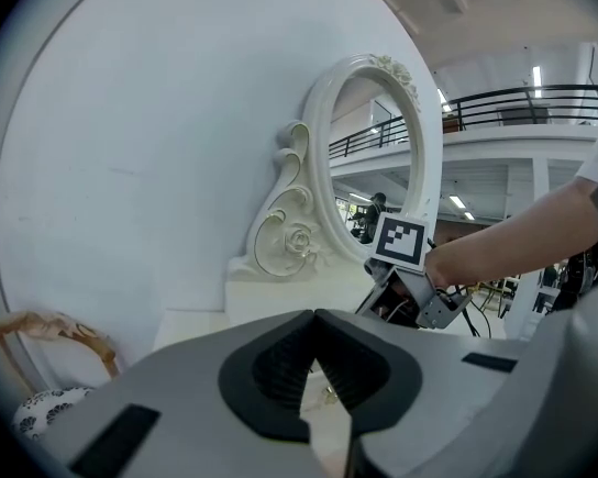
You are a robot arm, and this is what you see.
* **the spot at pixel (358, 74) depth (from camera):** 31.8 cm
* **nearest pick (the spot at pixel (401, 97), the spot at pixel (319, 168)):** The spot at pixel (319, 168)
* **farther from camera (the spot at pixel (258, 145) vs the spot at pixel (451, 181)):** The spot at pixel (451, 181)
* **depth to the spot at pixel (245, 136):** 28.9 cm
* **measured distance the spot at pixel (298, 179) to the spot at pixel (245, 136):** 13.8 cm
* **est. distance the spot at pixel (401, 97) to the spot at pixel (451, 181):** 401.0 cm
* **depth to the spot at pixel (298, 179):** 31.0 cm
